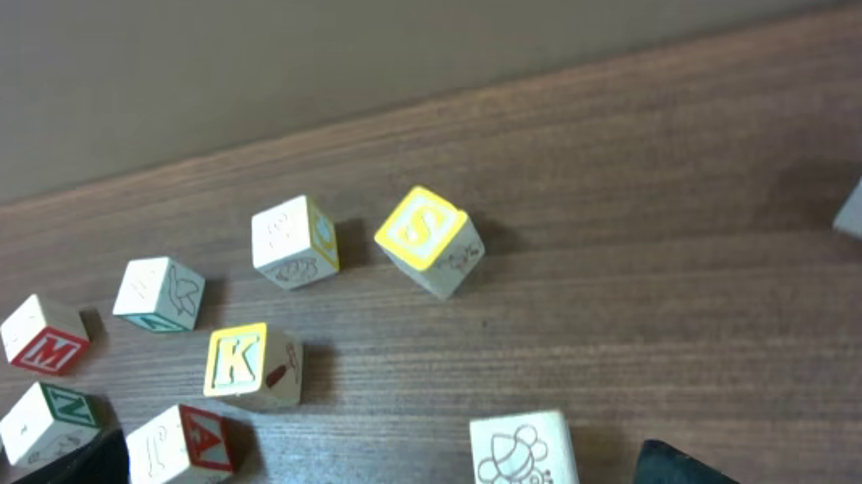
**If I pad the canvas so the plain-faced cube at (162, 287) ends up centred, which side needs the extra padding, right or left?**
Left

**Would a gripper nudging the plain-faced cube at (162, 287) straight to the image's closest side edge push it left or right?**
Left

